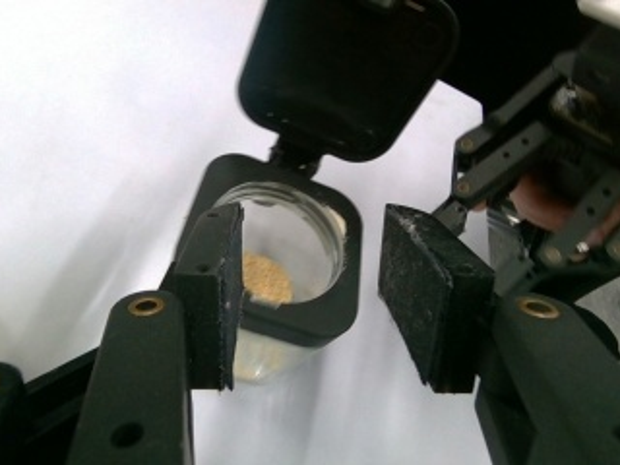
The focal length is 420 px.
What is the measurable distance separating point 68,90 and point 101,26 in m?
0.077

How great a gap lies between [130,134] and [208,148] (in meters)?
0.052

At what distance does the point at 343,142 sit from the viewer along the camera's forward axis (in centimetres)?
19.1

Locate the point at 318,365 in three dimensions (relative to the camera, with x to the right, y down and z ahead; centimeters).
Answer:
(0.4, 7.5, 24.0)

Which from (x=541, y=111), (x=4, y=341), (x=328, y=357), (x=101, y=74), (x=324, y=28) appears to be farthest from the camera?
(x=101, y=74)

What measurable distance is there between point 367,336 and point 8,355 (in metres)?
0.191

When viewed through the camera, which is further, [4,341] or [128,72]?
[128,72]

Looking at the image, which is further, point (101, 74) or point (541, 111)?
point (101, 74)

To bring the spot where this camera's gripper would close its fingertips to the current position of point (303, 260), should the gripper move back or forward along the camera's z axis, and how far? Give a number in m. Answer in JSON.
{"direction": "forward", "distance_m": 0.076}

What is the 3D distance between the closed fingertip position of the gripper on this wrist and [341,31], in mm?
92

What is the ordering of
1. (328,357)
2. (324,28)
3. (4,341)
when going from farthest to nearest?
(328,357)
(4,341)
(324,28)

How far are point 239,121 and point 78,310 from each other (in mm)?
179

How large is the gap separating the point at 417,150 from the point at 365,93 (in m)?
0.219

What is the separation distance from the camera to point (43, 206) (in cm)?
21.8

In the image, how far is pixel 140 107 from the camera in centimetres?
28.2

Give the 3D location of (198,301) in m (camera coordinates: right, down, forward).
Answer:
(-0.020, 0.012, 0.075)

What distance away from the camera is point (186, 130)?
28.8 centimetres

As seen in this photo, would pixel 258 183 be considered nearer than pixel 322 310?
No

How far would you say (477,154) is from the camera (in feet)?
0.680

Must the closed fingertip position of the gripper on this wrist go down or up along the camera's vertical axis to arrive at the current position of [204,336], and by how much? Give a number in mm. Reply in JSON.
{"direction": "down", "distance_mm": 17}

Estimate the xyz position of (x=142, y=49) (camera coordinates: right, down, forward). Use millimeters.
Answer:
(-129, -141, 312)

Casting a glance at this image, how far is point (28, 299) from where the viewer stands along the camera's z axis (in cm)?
19.2

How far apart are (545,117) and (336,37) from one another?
11.0cm

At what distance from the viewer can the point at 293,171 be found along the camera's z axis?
19.7cm

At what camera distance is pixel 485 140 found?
0.676 ft

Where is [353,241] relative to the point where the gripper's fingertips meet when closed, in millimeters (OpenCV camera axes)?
(19, 2, 72)

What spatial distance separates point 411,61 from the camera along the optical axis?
16.5cm
